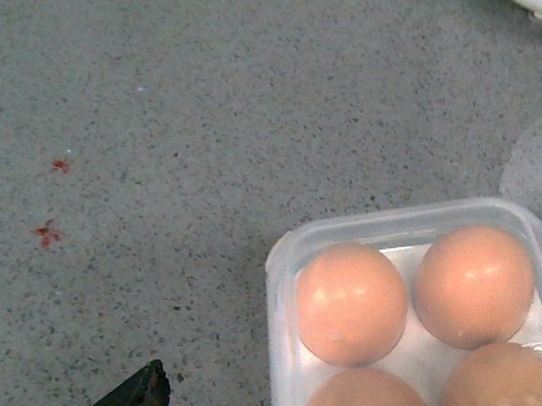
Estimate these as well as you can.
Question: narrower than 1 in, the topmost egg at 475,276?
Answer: no

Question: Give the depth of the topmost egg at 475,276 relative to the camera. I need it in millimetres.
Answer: 167 mm

